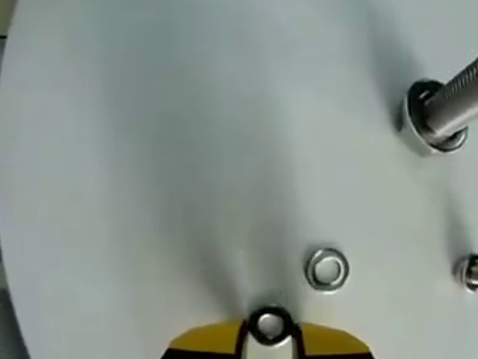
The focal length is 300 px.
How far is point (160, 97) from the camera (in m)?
0.13
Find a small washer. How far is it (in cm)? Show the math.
Position in the image: (325, 266)
Edge pixels: (311, 286), (342, 255)
Size in pixels = √((342 - 311)² + (286 - 255)²) = 44 px
Physical size ≈ 1.8 cm
Depth = focal length · physical size / size in pixels = 300 · 1.8 / 44 = 12.3 cm
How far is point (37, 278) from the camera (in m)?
0.12
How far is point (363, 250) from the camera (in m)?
0.12
